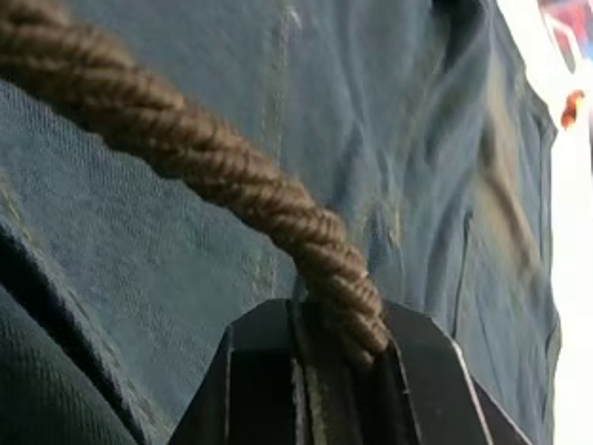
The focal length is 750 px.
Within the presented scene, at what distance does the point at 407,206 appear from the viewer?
0.30 metres

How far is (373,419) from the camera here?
0.220ft

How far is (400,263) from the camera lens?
0.902ft

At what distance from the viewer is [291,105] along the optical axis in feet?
0.79

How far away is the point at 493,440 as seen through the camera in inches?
2.53

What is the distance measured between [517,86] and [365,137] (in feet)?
0.89

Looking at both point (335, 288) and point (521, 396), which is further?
point (521, 396)

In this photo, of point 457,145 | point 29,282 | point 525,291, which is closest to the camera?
point 29,282

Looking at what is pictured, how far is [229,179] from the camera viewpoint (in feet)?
0.21

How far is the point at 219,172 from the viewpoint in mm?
64

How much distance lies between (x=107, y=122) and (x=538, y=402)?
40.5 cm

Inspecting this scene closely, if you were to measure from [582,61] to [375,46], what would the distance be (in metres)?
0.53

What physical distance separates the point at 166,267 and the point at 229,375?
0.334 feet

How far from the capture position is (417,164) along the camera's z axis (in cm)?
31.5

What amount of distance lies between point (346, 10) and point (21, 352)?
22.3cm

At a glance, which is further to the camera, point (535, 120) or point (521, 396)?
point (535, 120)

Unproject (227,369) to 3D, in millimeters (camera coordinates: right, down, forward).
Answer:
(-6, 14, 68)

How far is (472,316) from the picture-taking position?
1.132 feet

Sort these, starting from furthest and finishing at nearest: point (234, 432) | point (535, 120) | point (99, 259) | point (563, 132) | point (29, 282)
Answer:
1. point (563, 132)
2. point (535, 120)
3. point (99, 259)
4. point (29, 282)
5. point (234, 432)

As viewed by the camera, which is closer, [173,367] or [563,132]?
[173,367]

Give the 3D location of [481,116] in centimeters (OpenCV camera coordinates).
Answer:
(8.9, -5.1, 36.6)

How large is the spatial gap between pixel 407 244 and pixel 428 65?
0.307 ft

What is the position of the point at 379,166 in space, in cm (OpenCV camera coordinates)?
(3.1, -2.1, 28.4)
